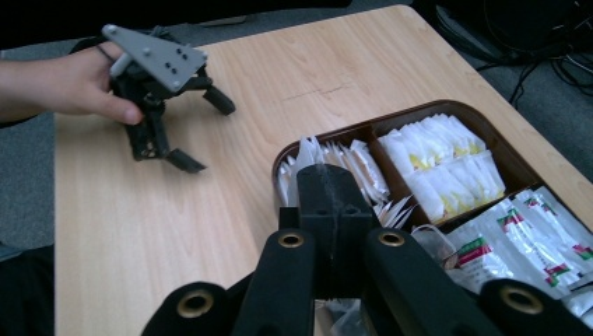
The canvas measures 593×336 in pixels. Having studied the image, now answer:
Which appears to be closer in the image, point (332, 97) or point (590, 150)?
point (332, 97)

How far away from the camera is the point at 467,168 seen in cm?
33.8

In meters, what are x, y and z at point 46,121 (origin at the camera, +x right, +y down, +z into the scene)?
(-0.946, -0.177, 1.145)

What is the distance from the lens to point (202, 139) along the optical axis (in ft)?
1.262

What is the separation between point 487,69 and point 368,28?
1.291 metres

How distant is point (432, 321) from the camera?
49 millimetres

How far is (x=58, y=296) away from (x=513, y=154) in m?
0.477

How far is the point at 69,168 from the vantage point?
354mm

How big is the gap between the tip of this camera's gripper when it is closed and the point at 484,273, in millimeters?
222

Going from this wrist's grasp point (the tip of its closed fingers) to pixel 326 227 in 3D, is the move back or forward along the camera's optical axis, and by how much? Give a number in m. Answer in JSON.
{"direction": "back", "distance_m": 0.030}

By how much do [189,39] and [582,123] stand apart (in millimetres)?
1802

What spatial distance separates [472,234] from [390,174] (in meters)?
0.093

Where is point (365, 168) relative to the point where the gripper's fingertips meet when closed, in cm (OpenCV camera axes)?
(6.3, -0.6, 20.1)

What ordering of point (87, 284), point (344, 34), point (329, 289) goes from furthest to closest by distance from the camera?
1. point (344, 34)
2. point (87, 284)
3. point (329, 289)

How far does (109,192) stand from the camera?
341 millimetres

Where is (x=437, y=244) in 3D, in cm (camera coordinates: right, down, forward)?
(12.0, 6.5, 25.8)

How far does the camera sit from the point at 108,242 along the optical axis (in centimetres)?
31.1

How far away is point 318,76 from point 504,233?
0.308 metres

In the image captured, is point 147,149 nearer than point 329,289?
No

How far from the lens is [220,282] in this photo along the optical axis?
298 millimetres

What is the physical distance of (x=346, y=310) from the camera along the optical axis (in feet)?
0.774

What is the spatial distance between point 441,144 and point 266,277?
0.344 meters

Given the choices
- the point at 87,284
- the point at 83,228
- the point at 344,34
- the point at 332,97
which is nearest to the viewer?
the point at 87,284

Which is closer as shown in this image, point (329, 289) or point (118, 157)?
point (329, 289)

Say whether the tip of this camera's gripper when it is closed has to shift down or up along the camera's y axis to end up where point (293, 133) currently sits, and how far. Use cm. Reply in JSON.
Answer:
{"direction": "up", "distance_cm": 5.1}

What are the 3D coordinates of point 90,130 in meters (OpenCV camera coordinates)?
(-0.261, -0.047, 0.383)

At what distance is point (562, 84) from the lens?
4.831ft
